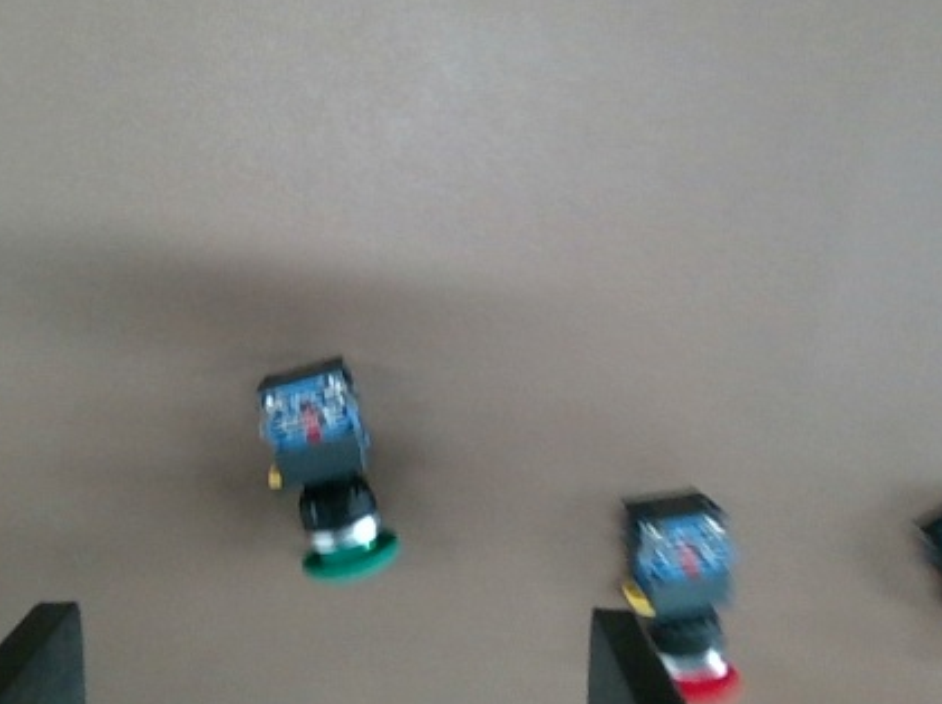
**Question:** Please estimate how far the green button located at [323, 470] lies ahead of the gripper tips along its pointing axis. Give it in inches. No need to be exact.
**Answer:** I'd say 6 in.

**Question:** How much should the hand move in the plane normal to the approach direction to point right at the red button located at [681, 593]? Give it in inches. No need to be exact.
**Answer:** Move the gripper 5 in to the right and 3 in down.

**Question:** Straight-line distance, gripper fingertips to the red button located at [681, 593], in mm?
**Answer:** About 216 mm straight-line.

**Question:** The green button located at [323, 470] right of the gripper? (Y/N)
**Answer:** N

